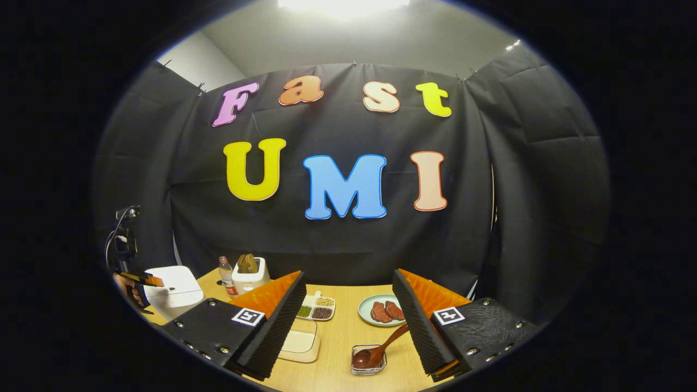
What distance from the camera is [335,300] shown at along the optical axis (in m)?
0.589

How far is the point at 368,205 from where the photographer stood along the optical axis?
29.06 inches

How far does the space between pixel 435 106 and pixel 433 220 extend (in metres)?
0.695

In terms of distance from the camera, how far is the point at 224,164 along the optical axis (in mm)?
680

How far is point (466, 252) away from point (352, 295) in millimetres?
613

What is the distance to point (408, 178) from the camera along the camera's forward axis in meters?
0.740

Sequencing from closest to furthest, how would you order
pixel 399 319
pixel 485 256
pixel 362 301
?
pixel 399 319 → pixel 362 301 → pixel 485 256

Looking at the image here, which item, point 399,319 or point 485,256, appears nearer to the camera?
point 399,319

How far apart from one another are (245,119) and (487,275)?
1569 mm

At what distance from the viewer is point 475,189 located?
0.714 metres

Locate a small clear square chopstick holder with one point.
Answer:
[365, 371]

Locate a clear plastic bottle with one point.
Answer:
(225, 274)

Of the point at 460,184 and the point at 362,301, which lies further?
the point at 460,184

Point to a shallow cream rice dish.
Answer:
[299,344]

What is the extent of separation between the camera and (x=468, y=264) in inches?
27.62

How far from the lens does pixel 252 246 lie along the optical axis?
72.5cm

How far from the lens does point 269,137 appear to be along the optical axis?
2.386 ft

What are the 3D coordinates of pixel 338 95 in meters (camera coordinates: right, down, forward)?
(-0.057, -0.605, 0.739)

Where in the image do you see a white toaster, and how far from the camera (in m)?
[249, 279], 0.470 m

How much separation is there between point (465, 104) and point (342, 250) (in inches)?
46.29

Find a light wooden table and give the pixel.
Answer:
(343, 354)

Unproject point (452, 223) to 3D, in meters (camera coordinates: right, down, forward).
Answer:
(0.496, 0.131, 0.725)
